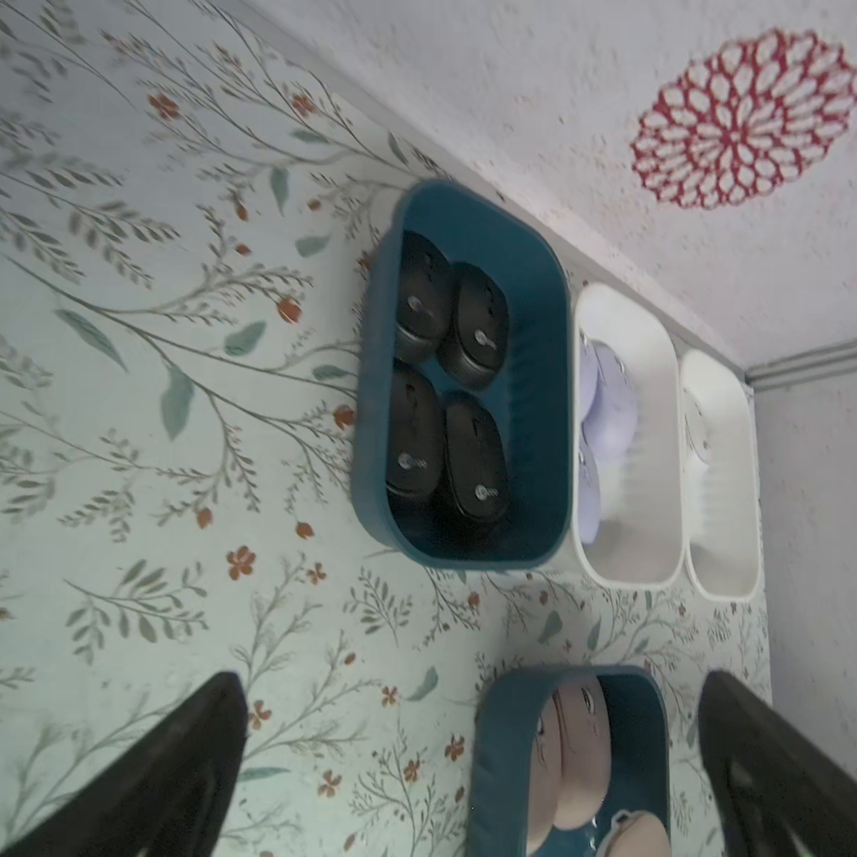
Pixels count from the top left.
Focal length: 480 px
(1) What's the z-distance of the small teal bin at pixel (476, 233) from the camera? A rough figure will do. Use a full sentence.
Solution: The distance between the lens and the small teal bin at pixel (476, 233) is 38cm.
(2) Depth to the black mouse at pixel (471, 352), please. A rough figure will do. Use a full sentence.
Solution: The black mouse at pixel (471, 352) appears at a camera distance of 37cm.
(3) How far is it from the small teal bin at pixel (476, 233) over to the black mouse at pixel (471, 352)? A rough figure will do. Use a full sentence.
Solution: The small teal bin at pixel (476, 233) and the black mouse at pixel (471, 352) sit about 9cm from each other.
